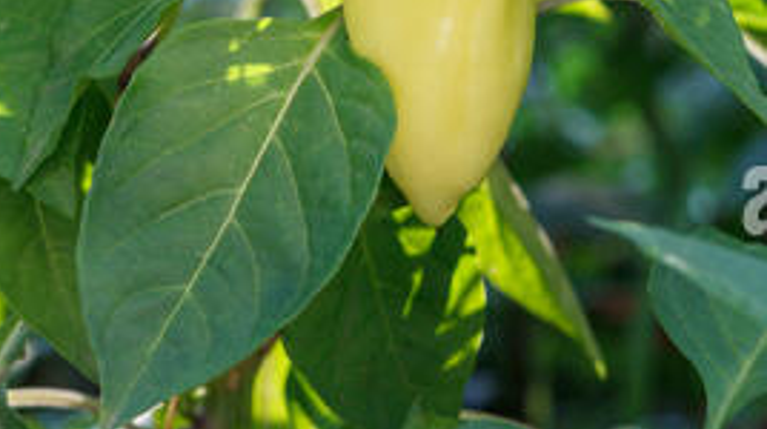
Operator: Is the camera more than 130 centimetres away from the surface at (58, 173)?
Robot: no
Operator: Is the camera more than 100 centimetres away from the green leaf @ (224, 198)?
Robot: no
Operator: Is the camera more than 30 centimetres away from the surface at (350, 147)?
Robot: yes
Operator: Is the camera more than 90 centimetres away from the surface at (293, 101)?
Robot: no
